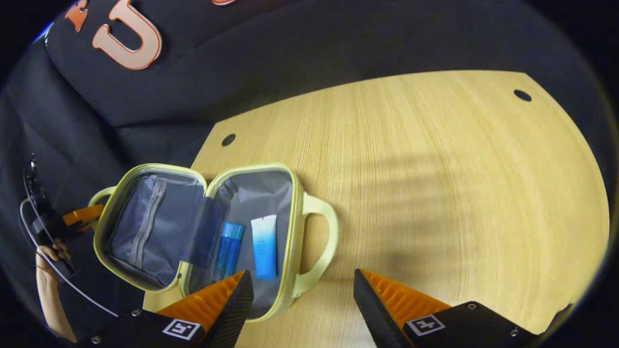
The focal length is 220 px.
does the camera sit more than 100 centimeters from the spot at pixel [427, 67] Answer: no
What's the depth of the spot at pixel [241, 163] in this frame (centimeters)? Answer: Maybe 51.7 centimeters.
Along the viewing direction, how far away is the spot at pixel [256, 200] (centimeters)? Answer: Around 40.4 centimeters.
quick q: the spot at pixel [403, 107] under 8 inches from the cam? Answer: no
